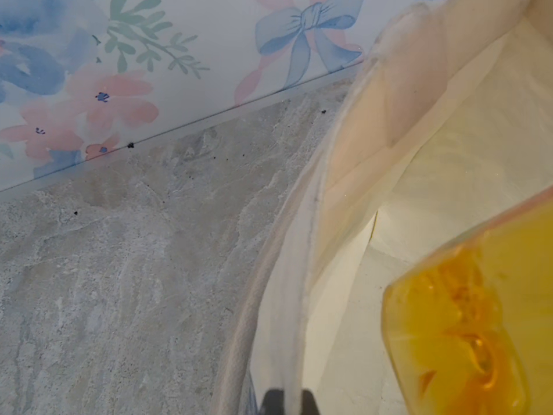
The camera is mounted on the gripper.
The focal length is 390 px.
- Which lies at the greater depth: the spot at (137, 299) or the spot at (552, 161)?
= spot at (137, 299)
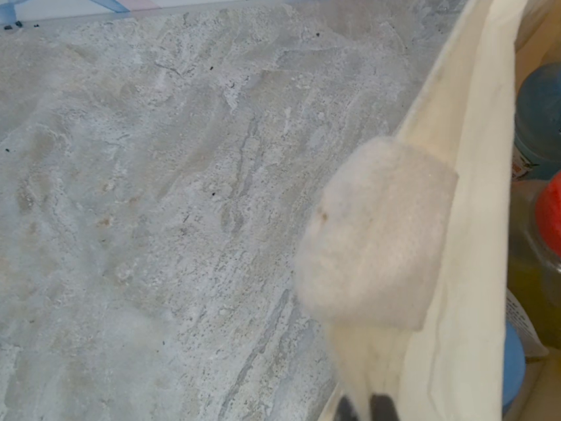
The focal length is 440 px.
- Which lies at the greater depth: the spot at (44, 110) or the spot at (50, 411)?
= spot at (44, 110)
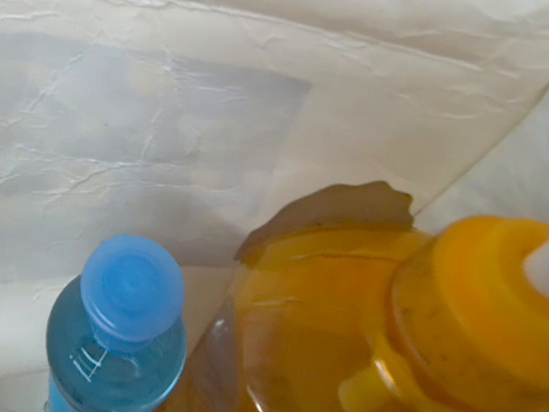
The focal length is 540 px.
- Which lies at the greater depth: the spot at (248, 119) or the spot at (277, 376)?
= spot at (248, 119)
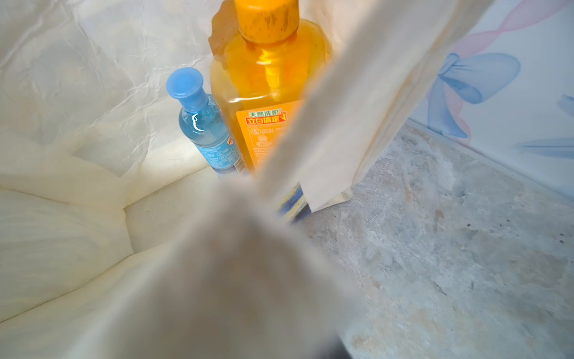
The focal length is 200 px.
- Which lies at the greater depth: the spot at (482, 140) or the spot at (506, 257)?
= spot at (482, 140)
